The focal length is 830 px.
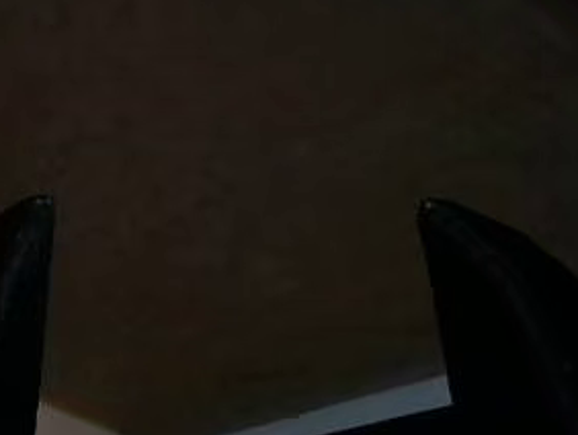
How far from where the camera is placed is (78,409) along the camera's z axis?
88.0 cm

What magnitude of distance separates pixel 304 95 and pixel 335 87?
1.7 cm

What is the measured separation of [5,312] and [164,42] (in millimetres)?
330

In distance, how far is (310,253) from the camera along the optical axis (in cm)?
54.8

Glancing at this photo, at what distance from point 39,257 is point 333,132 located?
1.143ft

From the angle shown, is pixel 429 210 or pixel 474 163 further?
pixel 474 163

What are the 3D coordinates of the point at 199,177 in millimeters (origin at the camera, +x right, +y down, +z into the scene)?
(-53, -24, 490)

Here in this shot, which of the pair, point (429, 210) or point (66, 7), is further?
point (66, 7)

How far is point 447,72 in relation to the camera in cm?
39.7

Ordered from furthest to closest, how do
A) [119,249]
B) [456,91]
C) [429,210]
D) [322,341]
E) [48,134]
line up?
1. [322,341]
2. [119,249]
3. [48,134]
4. [456,91]
5. [429,210]

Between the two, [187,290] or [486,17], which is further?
[187,290]

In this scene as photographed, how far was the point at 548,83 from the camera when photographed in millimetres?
395

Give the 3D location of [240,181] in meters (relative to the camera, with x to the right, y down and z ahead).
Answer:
(-0.029, -0.021, 0.489)

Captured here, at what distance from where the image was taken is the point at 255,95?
0.425 m

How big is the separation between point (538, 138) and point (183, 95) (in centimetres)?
17.8

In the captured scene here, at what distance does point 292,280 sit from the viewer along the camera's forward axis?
58.0cm

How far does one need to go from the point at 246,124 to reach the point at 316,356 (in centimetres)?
29.0

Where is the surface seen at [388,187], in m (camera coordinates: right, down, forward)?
(0.054, -0.018, 0.478)

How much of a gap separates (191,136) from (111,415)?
50.7 cm

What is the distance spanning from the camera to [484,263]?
97 mm

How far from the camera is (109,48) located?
405 millimetres

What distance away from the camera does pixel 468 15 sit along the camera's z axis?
0.366 m

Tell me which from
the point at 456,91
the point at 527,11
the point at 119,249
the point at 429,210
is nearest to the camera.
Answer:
the point at 429,210
